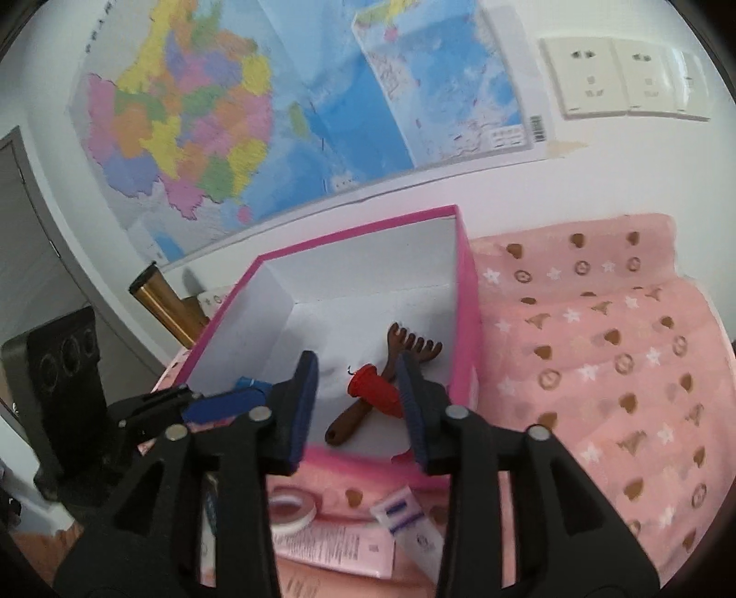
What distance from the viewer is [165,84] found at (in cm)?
27.9

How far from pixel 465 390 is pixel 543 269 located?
19.9 cm

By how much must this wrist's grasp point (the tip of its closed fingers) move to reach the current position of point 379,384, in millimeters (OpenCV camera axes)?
(19, 47, 109)

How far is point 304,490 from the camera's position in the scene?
0.215m

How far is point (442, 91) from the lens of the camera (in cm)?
22.1

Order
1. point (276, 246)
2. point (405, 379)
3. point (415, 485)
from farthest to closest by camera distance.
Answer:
point (276, 246)
point (415, 485)
point (405, 379)

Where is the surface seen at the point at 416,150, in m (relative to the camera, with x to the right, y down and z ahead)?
(0.064, -0.149, 0.273)

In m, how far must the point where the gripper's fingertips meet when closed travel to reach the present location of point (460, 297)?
0.088

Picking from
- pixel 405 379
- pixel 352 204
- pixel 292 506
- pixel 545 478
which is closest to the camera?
pixel 545 478

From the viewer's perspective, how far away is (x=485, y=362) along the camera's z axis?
0.244 metres

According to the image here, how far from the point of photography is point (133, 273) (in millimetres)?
759

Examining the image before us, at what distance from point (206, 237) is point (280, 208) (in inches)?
8.08

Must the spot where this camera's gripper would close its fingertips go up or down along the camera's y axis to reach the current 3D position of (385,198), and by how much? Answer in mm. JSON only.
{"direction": "up", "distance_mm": 145}

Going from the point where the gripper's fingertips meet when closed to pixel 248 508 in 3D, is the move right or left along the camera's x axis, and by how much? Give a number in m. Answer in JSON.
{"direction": "left", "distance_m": 0.024}

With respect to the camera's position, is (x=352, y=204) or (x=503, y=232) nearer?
(x=503, y=232)

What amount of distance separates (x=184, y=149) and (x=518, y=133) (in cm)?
47.2

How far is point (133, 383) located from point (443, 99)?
67.17 inches

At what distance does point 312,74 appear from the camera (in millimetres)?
242

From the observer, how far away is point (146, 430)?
131 millimetres

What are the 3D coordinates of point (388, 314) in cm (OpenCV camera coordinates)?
(3.9, 3.2, 34.9)

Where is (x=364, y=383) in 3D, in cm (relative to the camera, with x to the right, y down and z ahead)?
(0.6, 8.1, 23.4)

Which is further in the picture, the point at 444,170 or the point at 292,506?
the point at 444,170

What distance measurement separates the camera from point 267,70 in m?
0.248

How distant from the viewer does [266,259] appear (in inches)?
15.87

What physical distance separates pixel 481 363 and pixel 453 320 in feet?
0.207

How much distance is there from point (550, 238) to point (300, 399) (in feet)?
0.989

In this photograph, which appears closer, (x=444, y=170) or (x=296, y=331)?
(x=444, y=170)
